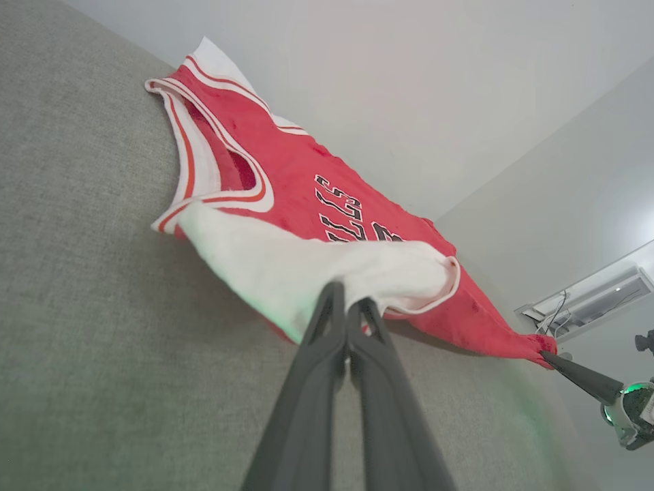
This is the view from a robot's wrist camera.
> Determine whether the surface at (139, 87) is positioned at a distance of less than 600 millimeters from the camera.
Yes
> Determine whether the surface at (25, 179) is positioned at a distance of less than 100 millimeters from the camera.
No
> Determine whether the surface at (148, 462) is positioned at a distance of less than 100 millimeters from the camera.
No
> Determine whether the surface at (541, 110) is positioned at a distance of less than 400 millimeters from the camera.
No
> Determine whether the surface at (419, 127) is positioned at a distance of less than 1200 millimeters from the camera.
Yes
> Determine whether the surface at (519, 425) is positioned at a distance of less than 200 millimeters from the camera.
No
